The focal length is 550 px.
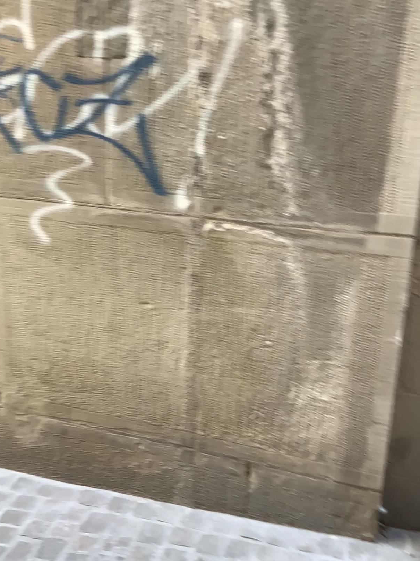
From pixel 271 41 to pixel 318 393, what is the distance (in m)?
1.15

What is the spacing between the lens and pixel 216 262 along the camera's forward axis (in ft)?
6.23

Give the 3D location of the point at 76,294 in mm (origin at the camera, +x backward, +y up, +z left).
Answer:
(-2101, -51, 506)

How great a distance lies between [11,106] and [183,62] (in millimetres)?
665

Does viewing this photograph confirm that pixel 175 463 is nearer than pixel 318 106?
No

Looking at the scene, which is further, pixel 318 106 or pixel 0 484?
pixel 0 484

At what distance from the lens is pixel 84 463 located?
2.31 metres

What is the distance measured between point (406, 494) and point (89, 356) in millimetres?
1294

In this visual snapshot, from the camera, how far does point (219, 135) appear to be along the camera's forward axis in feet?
5.84

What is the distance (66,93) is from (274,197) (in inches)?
31.5

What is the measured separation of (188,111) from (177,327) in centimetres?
75

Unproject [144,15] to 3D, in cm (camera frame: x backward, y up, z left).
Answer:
(-175, 84, 21)

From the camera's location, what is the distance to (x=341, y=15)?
158 cm

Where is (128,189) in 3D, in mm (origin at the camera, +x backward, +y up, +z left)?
(-1923, 314, 283)

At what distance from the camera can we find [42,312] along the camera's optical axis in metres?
2.17

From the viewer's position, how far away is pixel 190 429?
212 cm

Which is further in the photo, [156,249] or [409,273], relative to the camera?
[156,249]

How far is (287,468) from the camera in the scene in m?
2.03

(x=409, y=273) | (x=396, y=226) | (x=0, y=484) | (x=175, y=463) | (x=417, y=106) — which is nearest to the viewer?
(x=417, y=106)

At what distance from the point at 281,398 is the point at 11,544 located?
3.66 ft

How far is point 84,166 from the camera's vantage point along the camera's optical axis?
6.40 feet

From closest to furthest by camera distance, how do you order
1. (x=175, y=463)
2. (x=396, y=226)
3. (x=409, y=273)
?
(x=396, y=226), (x=409, y=273), (x=175, y=463)

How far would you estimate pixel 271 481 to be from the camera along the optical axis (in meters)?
2.07
